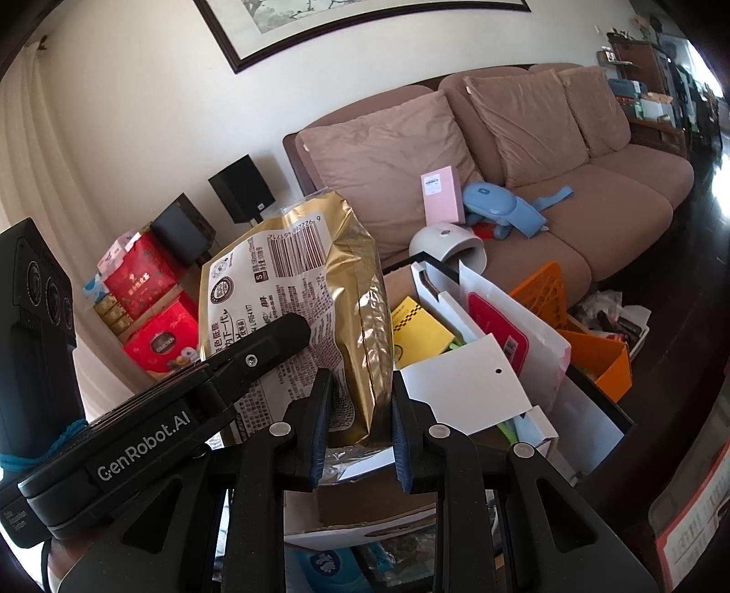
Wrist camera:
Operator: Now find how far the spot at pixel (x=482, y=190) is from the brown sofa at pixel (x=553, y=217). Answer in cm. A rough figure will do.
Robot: 24 centimetres
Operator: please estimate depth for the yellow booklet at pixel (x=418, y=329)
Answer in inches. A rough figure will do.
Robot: 11 inches
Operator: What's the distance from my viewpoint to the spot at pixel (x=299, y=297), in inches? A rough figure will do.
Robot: 5 inches
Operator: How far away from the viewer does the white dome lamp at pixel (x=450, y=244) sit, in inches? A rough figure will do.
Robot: 24 inches
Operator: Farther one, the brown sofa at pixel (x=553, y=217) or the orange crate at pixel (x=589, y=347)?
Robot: the brown sofa
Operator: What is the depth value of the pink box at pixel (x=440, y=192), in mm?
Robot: 748 millimetres
